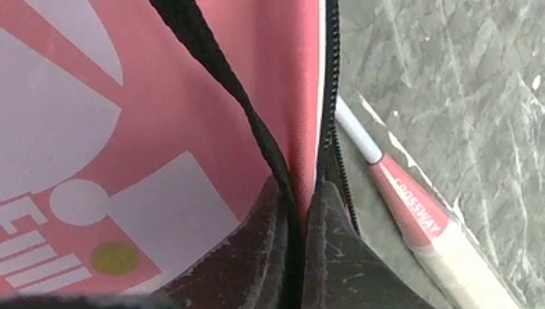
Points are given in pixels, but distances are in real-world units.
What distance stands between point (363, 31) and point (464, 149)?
84mm

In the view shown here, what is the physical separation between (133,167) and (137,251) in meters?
0.03

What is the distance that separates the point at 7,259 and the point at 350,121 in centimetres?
13.2

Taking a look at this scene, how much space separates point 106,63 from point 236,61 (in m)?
0.06

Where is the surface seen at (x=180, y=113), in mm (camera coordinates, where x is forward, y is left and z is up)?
(192, 28, 13)

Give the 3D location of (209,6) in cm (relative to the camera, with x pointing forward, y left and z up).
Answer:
(14.7, 1.5, 3.6)

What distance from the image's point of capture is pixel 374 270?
0.09 m

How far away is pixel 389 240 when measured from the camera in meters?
0.27

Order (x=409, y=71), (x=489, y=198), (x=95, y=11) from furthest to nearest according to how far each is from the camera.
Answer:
(x=489, y=198)
(x=409, y=71)
(x=95, y=11)

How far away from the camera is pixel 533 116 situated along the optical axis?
30.4cm

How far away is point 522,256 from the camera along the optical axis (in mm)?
318

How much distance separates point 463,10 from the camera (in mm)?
269

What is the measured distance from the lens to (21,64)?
6.89 inches

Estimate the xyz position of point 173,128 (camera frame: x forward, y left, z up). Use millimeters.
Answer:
(192, 30, 8)

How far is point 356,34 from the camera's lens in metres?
0.24

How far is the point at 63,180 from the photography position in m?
0.18

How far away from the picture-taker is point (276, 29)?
0.437ft

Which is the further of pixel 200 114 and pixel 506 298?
pixel 506 298

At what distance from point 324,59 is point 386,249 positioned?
160 millimetres

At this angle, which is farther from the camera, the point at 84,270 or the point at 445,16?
the point at 445,16

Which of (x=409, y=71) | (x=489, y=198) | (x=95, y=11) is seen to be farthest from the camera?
(x=489, y=198)

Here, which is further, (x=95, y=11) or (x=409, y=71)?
(x=409, y=71)

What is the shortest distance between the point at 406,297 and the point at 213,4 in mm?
92
